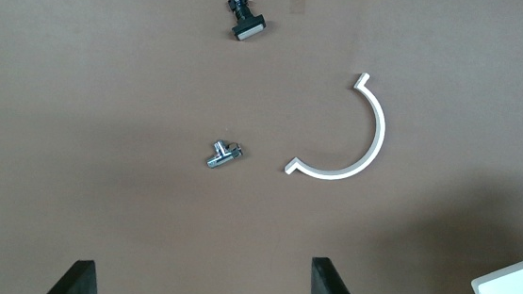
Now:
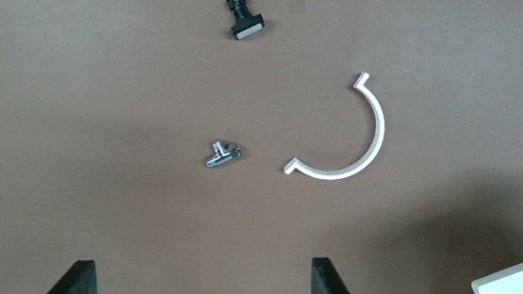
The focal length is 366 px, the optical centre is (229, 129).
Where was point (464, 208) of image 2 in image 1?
[464, 208]
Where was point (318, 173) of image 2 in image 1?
[318, 173]
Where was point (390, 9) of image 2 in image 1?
[390, 10]
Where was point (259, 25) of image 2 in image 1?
[260, 26]
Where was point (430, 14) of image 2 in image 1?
[430, 15]
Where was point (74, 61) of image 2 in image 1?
[77, 62]
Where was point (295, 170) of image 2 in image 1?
[296, 170]
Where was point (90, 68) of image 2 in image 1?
[93, 68]
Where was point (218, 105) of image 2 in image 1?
[219, 105]
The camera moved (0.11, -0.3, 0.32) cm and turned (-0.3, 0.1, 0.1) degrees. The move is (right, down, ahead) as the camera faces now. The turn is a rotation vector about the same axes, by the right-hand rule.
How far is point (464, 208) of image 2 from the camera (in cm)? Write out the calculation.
Match in image 1: (464, 208)
Lens distortion: small
With the camera's turn undone = (464, 208) rotated by (0.3, -0.1, -0.1) degrees = (463, 206)
Parallax in y = 206 - 208 = -2 px, too small to triangulate
Estimated depth ≈ 56.7 cm
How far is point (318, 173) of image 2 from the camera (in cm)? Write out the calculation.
Match in image 1: (318, 173)
Lens distortion: small
With the camera's turn undone = (318, 173) rotated by (0.3, -0.1, -0.1) degrees = (317, 171)
Parallax in y = 171 - 173 = -2 px, too small to triangulate
Estimated depth ≈ 56.7 cm
